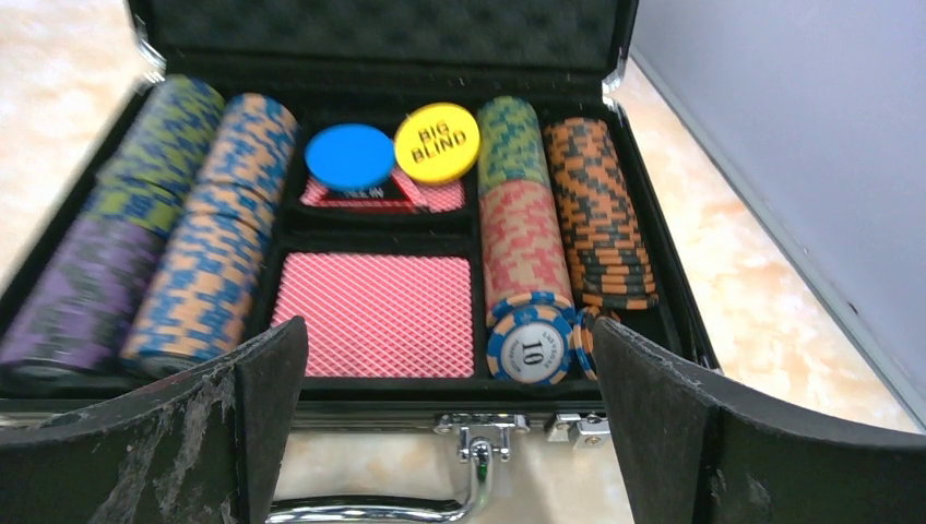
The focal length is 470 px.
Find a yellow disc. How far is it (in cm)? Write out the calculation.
Position in the image: (438, 131)
Edge pixels: (395, 143), (478, 143)
Span in the image = 478 - 395 = 83 px
Actual span ≈ 4.9 cm
Distance = focal length * actual span / span in the image = 470 * 4.9 / 83 = 27.7 cm
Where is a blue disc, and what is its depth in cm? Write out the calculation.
Position in the image: (352, 150)
Edge pixels: (305, 157), (394, 157)
Span in the image = 394 - 305 = 89 px
Actual span ≈ 5.0 cm
Distance = focal length * actual span / span in the image = 470 * 5.0 / 89 = 26.4 cm
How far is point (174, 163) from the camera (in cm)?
23.4
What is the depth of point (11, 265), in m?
0.240
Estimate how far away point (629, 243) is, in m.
0.229
